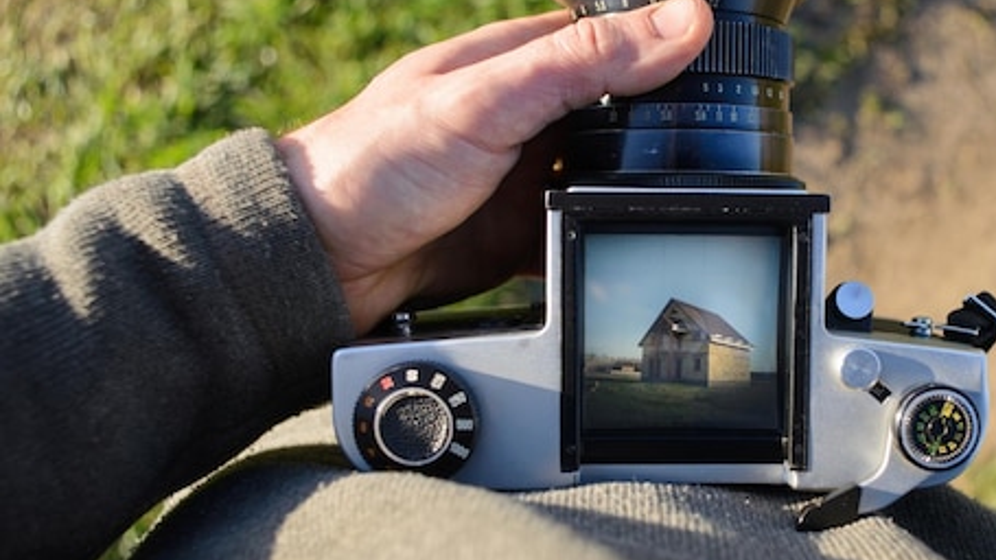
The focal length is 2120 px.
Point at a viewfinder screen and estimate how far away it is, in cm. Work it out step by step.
Position in the image: (681, 331)
Opposite edges: (581, 388), (784, 278)
Apparent size = √((784 - 581)² + (388 - 278)²) = 231 px
Real size ≈ 5.6 cm
Depth = focal length · real size / apparent size = 2120 · 5.6 / 231 = 51.4 cm
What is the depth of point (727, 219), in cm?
51.1
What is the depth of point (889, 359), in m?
0.517
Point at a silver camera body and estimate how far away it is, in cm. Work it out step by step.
Position in the image: (681, 364)
Opposite edges: (333, 370), (983, 357)
Apparent size = √((983 - 333)² + (370 - 357)²) = 650 px
Real size ≈ 15.8 cm
Depth = focal length · real size / apparent size = 2120 · 15.8 / 650 = 51.5 cm
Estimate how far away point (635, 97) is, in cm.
53.7
